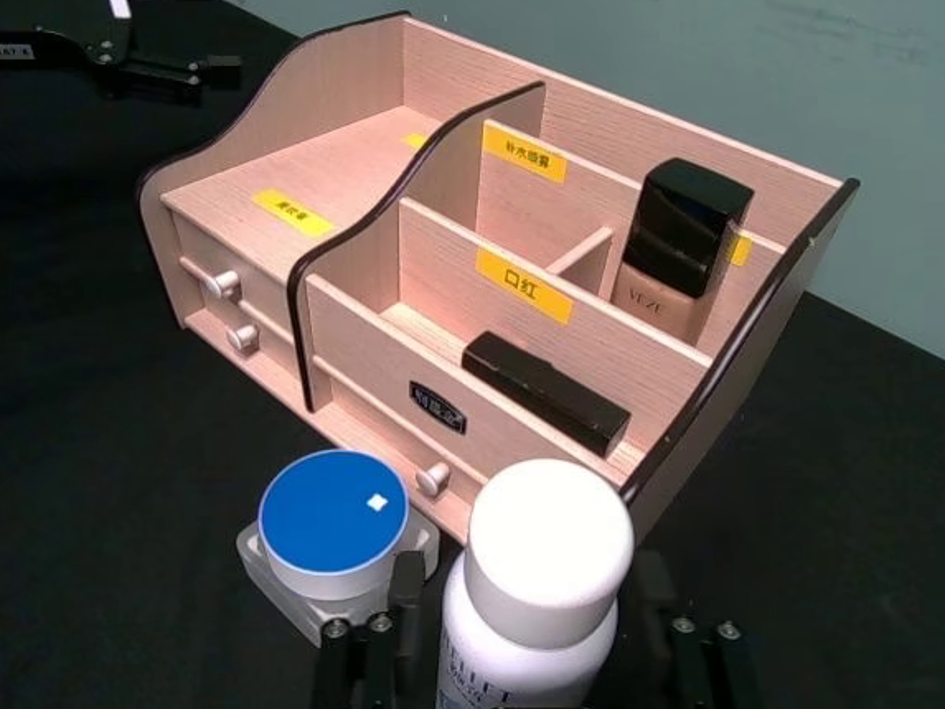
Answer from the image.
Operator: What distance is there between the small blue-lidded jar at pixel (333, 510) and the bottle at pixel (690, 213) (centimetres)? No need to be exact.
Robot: About 17 cm
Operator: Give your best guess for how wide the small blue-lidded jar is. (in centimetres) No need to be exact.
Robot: About 5 cm
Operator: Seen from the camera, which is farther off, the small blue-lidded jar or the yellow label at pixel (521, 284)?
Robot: The yellow label
